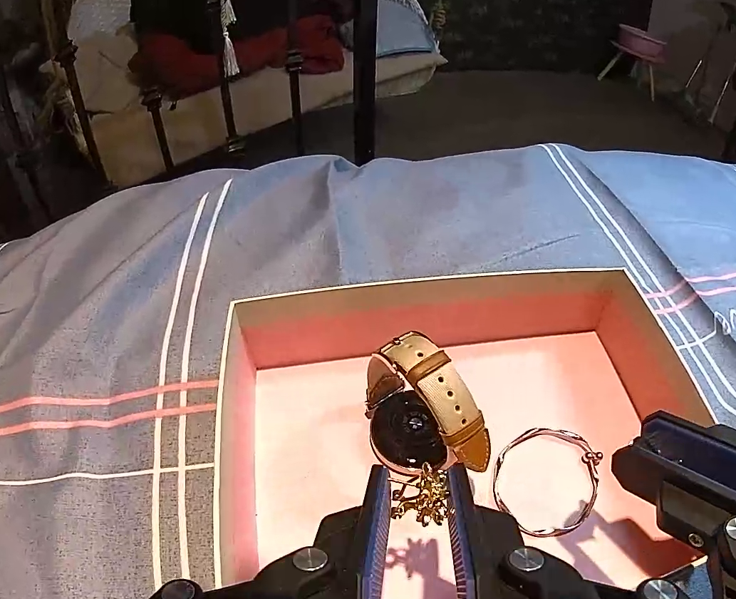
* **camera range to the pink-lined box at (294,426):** 19.8 centimetres.
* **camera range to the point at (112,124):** 95.4 centimetres.
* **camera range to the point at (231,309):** 18.6 centimetres.
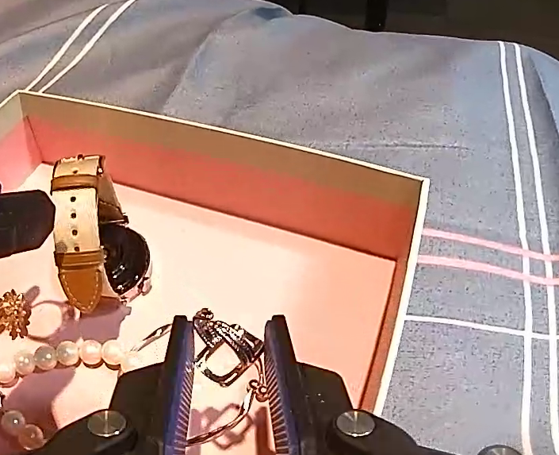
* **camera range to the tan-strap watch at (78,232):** 15.6 centimetres.
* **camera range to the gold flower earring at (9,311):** 18.1 centimetres.
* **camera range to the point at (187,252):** 21.2 centimetres.
